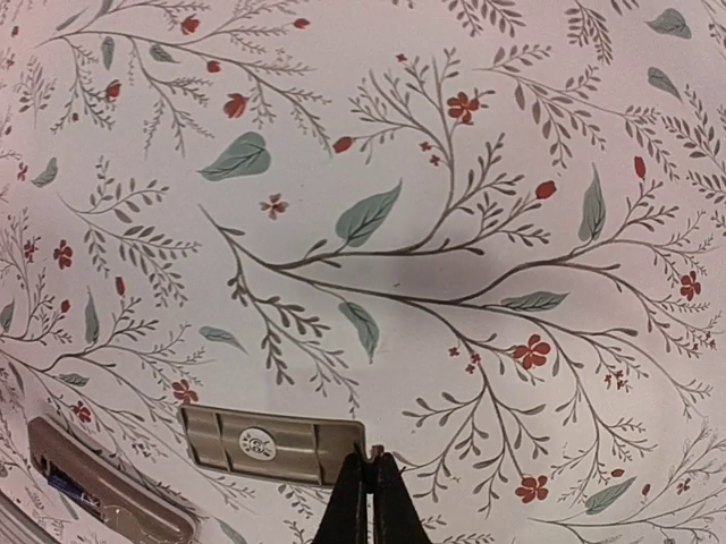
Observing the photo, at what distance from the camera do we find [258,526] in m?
0.177

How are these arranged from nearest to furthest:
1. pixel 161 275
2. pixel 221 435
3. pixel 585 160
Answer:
pixel 221 435, pixel 585 160, pixel 161 275

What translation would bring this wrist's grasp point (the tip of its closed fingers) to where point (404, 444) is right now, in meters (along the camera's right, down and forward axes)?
(0.017, 0.027, 0.069)

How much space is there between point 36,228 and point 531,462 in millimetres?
298

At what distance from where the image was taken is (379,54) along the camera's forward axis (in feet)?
0.473

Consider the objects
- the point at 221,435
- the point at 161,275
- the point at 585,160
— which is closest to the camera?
the point at 221,435

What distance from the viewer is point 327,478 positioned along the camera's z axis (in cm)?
9.4

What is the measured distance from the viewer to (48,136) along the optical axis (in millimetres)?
165

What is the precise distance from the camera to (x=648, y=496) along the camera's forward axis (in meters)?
0.153

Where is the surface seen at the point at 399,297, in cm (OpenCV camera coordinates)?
(1.4, 1.1, 15.5)

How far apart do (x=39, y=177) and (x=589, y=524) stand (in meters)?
0.374

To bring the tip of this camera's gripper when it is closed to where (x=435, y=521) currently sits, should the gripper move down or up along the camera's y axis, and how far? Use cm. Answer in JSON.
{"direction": "down", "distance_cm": 7.6}

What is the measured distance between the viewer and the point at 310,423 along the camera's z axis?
0.303 ft

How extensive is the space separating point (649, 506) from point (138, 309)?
303mm

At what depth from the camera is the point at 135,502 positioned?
0.545 ft

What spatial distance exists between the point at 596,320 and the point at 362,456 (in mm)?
120

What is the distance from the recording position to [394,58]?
0.472 feet

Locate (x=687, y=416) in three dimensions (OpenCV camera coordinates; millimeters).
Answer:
(173, 79, 147)

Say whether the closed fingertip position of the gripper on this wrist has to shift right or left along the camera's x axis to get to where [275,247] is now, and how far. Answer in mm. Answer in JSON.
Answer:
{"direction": "left", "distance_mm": 38}

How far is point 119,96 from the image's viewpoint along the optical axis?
15.8cm

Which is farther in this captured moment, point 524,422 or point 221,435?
point 524,422

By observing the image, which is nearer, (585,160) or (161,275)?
(585,160)

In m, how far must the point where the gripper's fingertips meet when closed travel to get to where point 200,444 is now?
0.051

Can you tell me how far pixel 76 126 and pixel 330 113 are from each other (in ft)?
0.478

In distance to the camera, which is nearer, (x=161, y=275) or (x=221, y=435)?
(x=221, y=435)

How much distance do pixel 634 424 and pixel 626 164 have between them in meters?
0.125

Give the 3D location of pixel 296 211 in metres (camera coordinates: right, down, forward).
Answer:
(-0.028, -0.024, 0.155)
